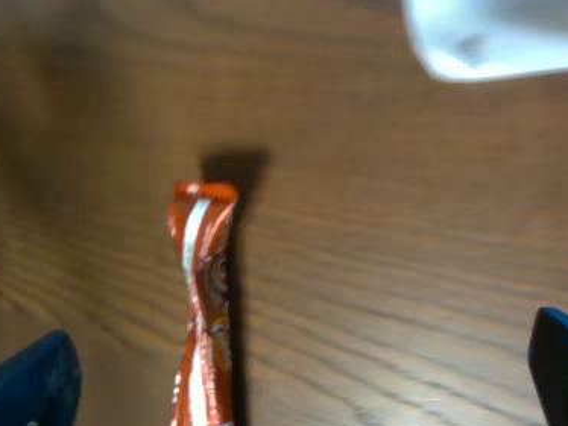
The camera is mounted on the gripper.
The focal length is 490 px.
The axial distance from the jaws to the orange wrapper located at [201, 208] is 6 inches.
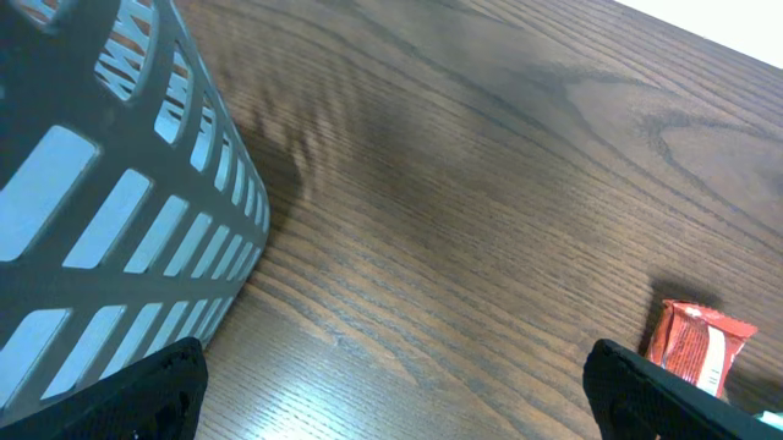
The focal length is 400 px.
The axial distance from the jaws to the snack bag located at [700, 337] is 5 inches.
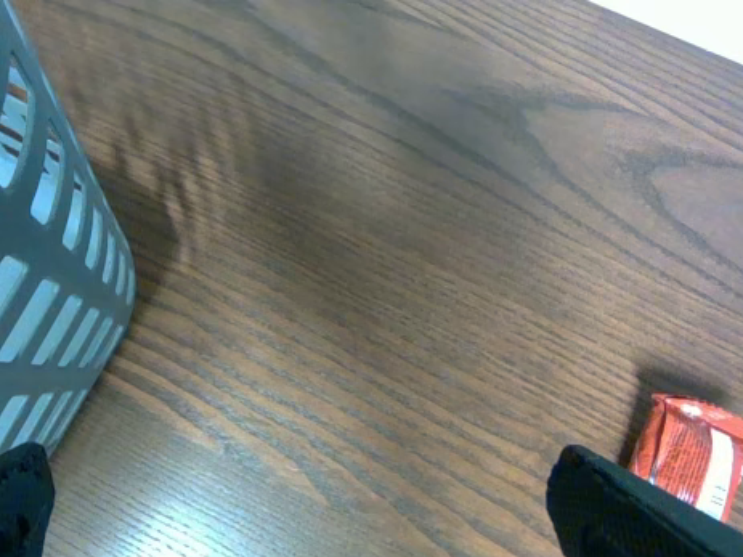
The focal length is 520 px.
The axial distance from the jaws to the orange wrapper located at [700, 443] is 5 inches.
